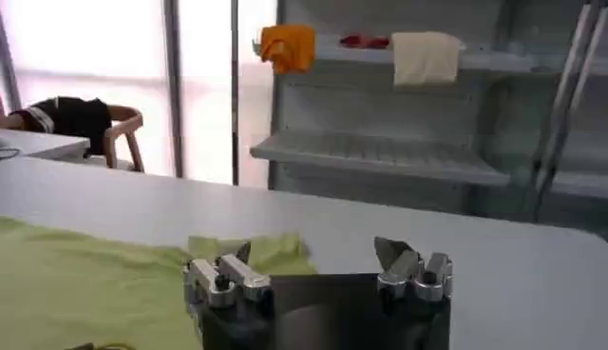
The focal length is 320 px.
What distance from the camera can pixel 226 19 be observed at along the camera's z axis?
163.8 centimetres

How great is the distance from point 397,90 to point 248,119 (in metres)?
0.826

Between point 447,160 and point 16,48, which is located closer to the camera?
point 447,160

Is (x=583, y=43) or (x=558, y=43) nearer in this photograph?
(x=583, y=43)

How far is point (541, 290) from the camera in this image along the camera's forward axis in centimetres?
36.6

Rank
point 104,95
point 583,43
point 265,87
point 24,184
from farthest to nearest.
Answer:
point 104,95, point 265,87, point 583,43, point 24,184

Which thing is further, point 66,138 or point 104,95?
point 104,95

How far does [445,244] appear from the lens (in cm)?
45.5

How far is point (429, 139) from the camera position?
1.403m

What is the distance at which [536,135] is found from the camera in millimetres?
1245

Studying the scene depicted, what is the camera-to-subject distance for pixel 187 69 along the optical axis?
178.4cm

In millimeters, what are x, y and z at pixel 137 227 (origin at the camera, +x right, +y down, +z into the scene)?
(-244, 67, 449)

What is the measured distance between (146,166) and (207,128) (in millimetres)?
557

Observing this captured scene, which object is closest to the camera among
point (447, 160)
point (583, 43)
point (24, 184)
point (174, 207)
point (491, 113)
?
point (174, 207)

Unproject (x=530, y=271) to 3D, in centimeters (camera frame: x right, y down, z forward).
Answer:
(28.8, 11.6, 40.2)

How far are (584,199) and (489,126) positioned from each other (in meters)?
0.491

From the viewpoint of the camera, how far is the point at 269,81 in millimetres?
1665

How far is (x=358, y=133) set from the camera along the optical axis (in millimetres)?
1455

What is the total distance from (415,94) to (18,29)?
2.427 meters

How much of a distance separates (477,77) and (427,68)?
1.489 ft

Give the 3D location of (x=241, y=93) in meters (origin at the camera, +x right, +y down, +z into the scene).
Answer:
(-0.362, -0.480, 1.728)

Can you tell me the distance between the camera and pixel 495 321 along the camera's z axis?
31.3 centimetres

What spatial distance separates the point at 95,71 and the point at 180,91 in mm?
614
